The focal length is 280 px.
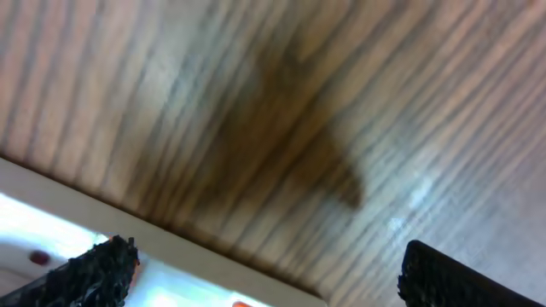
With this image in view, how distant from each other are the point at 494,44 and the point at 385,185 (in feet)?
0.21

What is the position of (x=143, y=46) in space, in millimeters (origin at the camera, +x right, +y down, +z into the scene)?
(-45, -38, 98)

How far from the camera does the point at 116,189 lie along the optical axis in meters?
0.12

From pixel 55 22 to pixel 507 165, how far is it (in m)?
0.18

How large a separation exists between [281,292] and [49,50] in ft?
0.43

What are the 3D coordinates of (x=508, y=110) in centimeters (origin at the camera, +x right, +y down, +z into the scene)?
(9.2, -1.6, 10.6)

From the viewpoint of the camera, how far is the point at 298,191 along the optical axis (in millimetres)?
115

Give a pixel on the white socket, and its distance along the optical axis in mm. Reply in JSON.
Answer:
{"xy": [51, 231], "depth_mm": 97}

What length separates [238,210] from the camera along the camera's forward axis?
118 mm

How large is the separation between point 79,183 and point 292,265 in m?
0.10

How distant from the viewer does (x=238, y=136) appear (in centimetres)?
10.8

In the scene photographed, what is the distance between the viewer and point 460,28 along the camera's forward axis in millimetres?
97

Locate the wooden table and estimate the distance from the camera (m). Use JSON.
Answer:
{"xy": [409, 102], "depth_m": 0.105}

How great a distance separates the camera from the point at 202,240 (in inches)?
4.81

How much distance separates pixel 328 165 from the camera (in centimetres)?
11.2

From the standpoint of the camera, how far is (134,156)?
11.0cm

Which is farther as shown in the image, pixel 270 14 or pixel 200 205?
pixel 200 205
